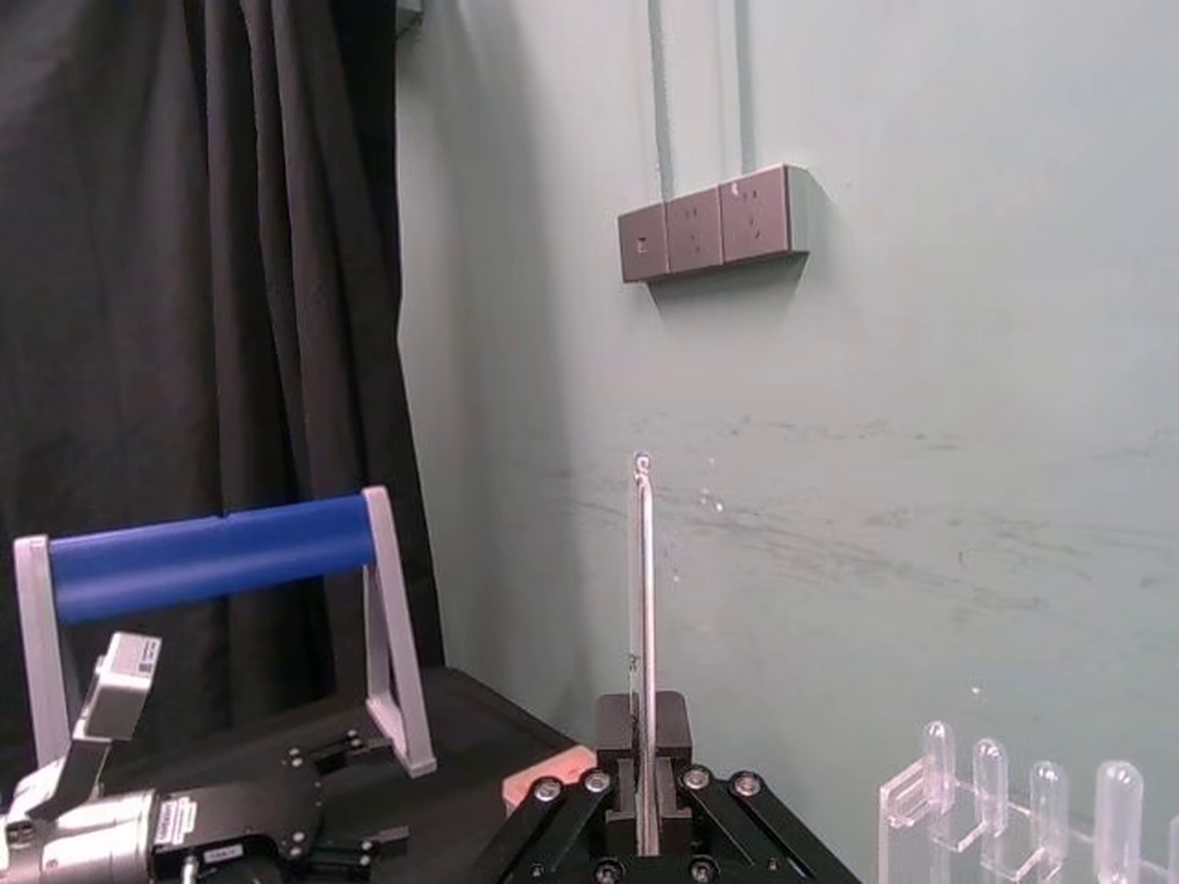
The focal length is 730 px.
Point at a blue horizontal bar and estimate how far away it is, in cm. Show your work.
Position in the image: (174, 562)
Edge pixels: (206, 519), (217, 595)
Apparent span = √((217 - 206)² + (595 - 519)²) = 77 px
Real span ≈ 6.9 cm
Depth = focal length × real span / apparent span = 730 × 6.9 / 77 = 65.4 cm
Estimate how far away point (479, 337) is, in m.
1.336
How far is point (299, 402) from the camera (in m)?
1.100
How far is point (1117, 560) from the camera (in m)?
0.580
